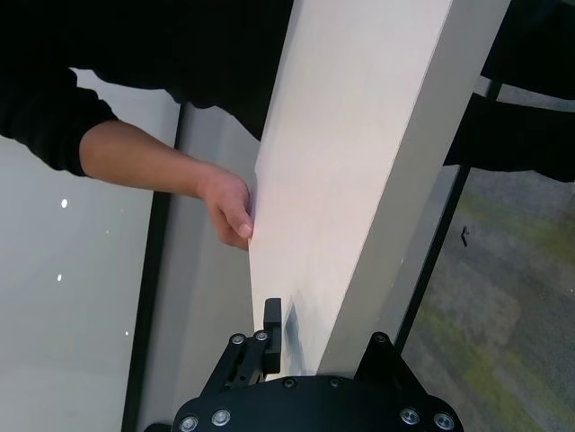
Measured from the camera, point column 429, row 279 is 136.2 centimetres away.
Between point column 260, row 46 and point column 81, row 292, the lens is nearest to point column 260, row 46.
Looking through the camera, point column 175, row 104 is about 102.7 centimetres away.
